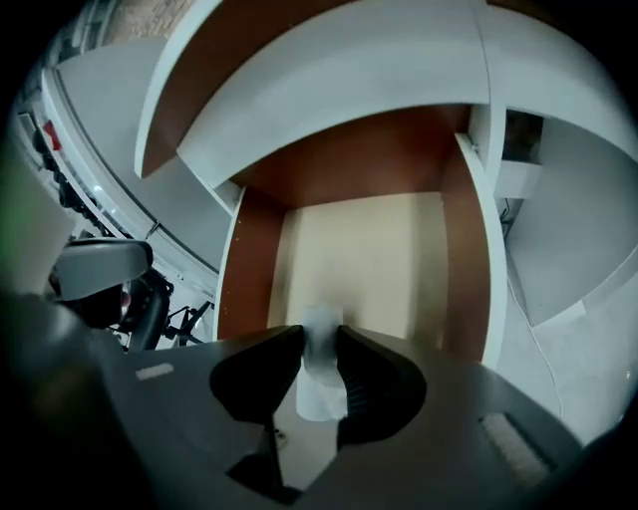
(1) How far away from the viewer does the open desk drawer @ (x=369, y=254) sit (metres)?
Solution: Roughly 0.202 metres.
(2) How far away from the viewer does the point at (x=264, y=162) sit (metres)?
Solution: Roughly 0.174 metres.
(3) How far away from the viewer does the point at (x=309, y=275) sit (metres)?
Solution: Roughly 0.237 metres.
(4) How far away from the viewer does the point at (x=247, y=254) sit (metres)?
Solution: Roughly 0.225 metres.
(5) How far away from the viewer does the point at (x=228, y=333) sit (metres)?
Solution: Roughly 0.189 metres.
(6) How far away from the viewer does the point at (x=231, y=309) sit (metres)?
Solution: Roughly 0.197 metres.
